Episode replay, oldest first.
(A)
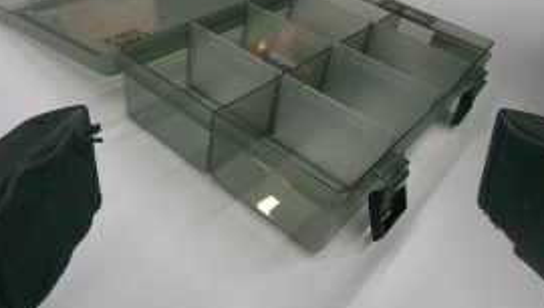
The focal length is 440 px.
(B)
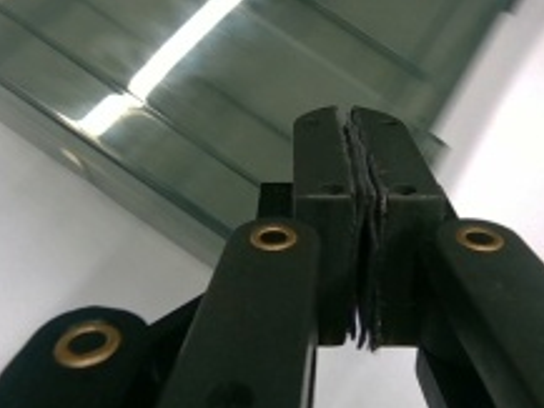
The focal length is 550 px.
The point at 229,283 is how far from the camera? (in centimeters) Around 7.0 cm.
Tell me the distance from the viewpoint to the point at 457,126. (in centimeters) Around 18.5 cm.
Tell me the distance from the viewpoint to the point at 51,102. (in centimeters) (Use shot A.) Around 23.3 cm.
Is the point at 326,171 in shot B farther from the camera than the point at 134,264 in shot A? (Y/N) N.
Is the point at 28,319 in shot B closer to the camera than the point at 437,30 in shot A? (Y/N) Y.
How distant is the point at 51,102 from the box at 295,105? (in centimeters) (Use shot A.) Around 13.3 cm.
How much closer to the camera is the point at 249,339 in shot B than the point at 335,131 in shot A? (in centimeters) 15.0 cm.
